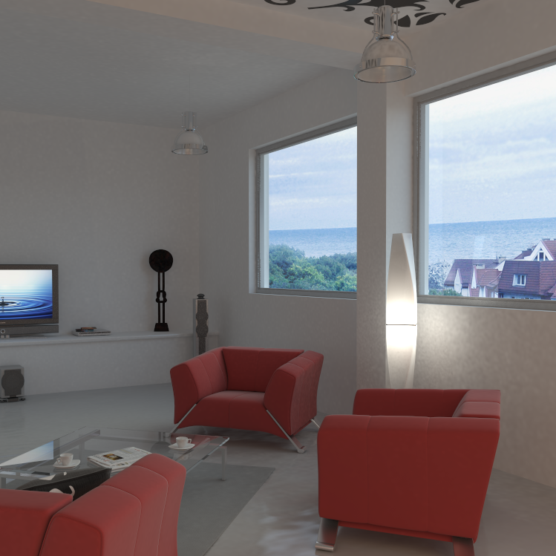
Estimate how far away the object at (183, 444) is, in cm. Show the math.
Opposite edges: (169, 445), (194, 446)
Real span: about 16.4 cm
Span in the image = sqrt((194 - 169)^2 + (446 - 445)^2) = 25 px
Focal length: about 660 px
Distance from the camera = focal length * real span / span in the image = 660 * 16.4 / 25 = 433.0 cm
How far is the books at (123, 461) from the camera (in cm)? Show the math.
Opposite edges: (96, 464), (151, 453)
Real span: about 35.0 cm
Span in the image = sqrt((151 - 96)^2 + (464 - 453)^2) = 56 px
Distance from the camera = focal length * real span / span in the image = 660 * 35.0 / 56 = 412.5 cm
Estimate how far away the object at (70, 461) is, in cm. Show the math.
Opposite edges: (55, 460), (80, 462)
Real span: about 15.1 cm
Span in the image = sqrt((80 - 55)^2 + (462 - 460)^2) = 25 px
Distance from the camera = focal length * real span / span in the image = 660 * 15.1 / 25 = 398.6 cm
